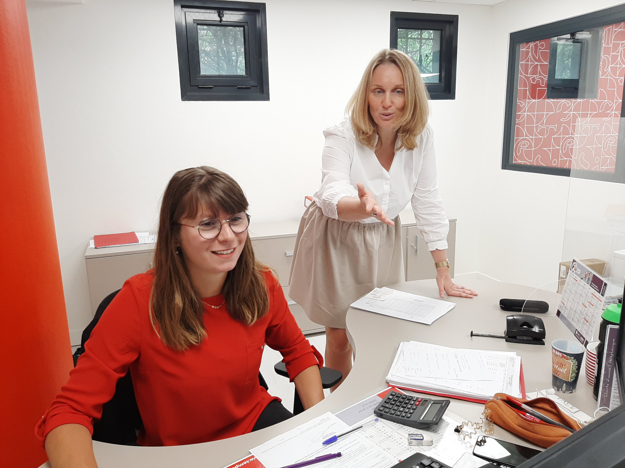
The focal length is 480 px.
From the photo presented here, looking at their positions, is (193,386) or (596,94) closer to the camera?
(193,386)

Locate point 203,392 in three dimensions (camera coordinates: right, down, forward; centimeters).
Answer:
(-29, 42, 129)

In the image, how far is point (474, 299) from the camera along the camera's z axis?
6.17 feet

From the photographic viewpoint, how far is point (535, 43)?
147 inches

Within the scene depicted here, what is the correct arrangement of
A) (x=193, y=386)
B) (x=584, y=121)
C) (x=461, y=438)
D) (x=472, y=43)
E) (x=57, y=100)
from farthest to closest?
(x=472, y=43), (x=57, y=100), (x=584, y=121), (x=193, y=386), (x=461, y=438)

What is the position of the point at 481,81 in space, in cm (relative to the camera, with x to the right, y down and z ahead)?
(145, -130, 414)

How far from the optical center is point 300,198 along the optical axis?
3.75 m

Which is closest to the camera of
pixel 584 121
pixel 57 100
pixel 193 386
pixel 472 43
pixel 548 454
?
pixel 548 454

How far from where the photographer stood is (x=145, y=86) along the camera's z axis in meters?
3.25

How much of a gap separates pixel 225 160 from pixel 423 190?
1.86m

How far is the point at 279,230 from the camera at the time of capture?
3420mm

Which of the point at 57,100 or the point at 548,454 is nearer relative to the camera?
the point at 548,454

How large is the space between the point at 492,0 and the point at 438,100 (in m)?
0.84

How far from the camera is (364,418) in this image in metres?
1.13

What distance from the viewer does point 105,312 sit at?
122cm

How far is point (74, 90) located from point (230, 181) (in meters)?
2.34

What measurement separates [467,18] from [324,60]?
134cm

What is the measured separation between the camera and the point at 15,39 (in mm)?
1561

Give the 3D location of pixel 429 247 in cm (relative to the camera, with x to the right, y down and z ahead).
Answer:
(50, 6, 206)

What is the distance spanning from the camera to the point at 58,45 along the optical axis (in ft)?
9.89

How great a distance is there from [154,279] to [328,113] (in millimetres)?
2690

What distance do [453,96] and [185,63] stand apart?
86.4 inches

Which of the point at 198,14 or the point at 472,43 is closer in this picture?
the point at 198,14
